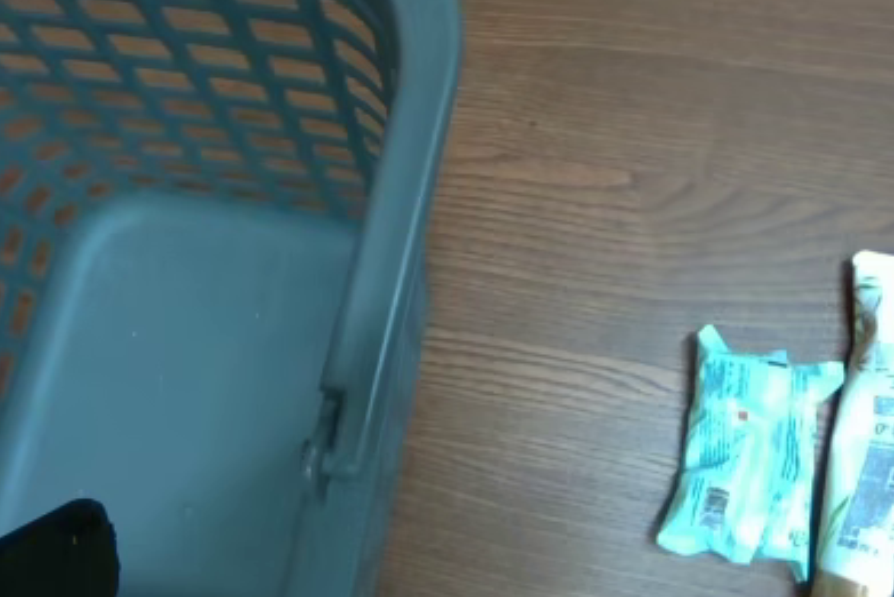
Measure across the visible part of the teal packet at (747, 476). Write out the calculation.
Actual span ≈ 11.3 cm
Opposite edges: (731, 558), (772, 354)
Span in the image = √((772 - 731)² + (558 - 354)²) = 208 px
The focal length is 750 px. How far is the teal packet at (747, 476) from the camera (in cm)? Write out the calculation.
Distance from the camera = focal length · actual span / span in the image = 750 · 11.3 / 208 = 40.7 cm
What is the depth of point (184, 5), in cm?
27.0
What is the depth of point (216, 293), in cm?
44.9
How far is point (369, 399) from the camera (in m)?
0.17
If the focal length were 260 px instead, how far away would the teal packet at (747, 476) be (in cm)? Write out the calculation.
Distance from the camera = focal length · actual span / span in the image = 260 · 11.3 / 208 = 14.1 cm
